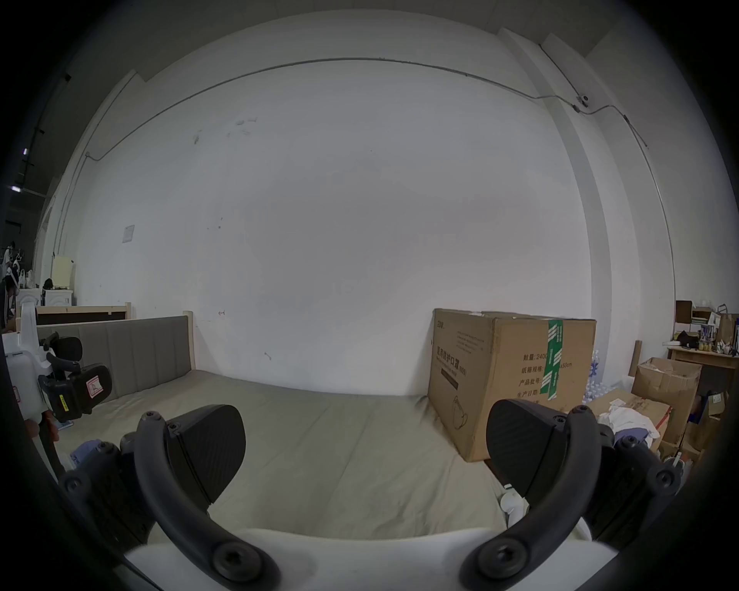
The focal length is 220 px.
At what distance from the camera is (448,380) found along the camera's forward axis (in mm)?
857

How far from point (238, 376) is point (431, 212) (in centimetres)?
153.1

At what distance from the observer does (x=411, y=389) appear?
1.15 m

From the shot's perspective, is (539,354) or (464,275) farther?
(464,275)

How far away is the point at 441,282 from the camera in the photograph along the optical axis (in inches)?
45.67

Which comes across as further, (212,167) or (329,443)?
(212,167)

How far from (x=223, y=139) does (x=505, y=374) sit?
225.8cm

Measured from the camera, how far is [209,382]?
3.211 ft

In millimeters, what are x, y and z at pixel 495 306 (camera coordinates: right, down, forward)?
(745, 61, 1156)

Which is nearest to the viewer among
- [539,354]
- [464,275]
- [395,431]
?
[539,354]

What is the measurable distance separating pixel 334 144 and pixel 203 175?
1.03m

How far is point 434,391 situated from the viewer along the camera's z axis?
3.413ft

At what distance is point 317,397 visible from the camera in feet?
3.45

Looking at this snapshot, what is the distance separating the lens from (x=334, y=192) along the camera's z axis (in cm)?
117.1

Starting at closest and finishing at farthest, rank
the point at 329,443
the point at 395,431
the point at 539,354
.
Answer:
the point at 539,354 → the point at 329,443 → the point at 395,431

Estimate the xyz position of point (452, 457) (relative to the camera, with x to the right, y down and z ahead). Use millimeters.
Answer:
(282, 552, 583)

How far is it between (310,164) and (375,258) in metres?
0.74

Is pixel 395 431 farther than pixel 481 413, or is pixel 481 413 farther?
pixel 395 431

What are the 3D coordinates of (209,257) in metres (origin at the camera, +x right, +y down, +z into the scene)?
(-1.047, -0.254, 1.165)

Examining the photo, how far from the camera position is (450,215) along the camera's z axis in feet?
3.82

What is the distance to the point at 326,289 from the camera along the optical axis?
1.16 metres

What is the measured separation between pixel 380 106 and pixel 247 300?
1597mm

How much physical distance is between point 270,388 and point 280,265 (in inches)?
27.49
